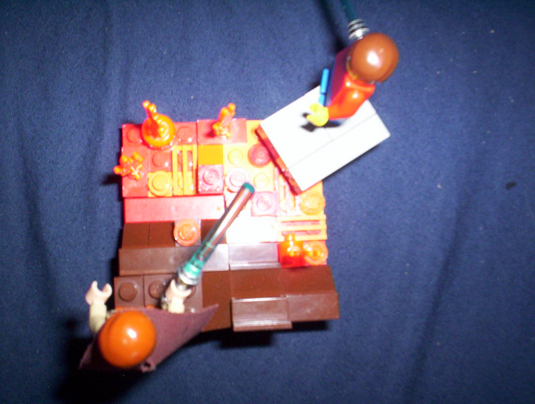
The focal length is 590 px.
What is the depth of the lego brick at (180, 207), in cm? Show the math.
Opposite edges: (123, 211), (224, 207)
Physical size ≈ 3.3 cm
Size in pixels = √((224 − 123)² + (211 − 207)²) = 101 px
Depth = focal length × physical size ÷ size in pixels = 590 × 3.3 ÷ 101 = 19.3 cm
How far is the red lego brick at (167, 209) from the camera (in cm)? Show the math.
Opposite edges: (123, 211), (224, 208)
Physical size ≈ 3.3 cm
Size in pixels = √((224 − 123)² + (211 − 208)²) = 101 px
Depth = focal length × physical size ÷ size in pixels = 590 × 3.3 ÷ 101 = 19.3 cm
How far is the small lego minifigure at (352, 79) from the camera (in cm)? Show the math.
Opposite edges: (390, 37), (309, 123)
Physical size ≈ 3.2 cm
Size in pixels = √((390 − 309)² + (123 − 37)²) = 118 px
Depth = focal length × physical size ÷ size in pixels = 590 × 3.2 ÷ 118 = 16.0 cm
